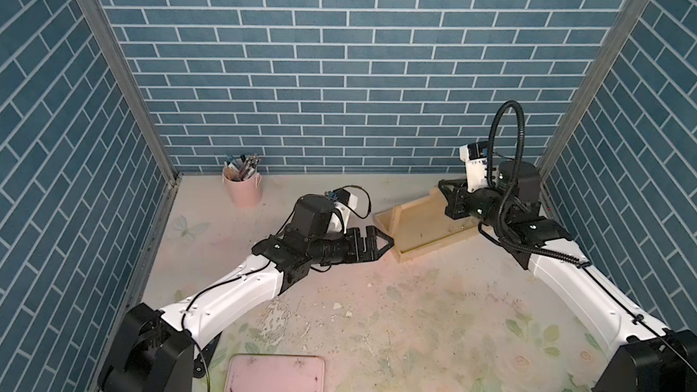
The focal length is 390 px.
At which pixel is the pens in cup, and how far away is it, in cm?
(235, 170), 110.2 cm
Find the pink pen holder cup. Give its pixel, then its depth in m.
(246, 193), 1.113 m
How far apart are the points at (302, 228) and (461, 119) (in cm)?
68.0
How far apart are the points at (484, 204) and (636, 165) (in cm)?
44.7
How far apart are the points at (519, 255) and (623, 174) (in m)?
0.511
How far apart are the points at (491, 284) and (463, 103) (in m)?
0.491
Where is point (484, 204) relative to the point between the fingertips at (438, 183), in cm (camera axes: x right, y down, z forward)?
5.1, 4.7, -12.5
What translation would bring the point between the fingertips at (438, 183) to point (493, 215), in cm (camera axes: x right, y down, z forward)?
6.1, 6.5, -14.4
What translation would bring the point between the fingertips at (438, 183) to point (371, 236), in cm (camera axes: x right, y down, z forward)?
-15.3, 10.5, -11.8
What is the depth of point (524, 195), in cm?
62.2
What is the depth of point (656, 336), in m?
0.443
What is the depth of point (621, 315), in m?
0.469
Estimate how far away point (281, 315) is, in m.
0.935
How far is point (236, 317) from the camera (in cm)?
53.6
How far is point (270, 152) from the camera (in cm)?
120.8
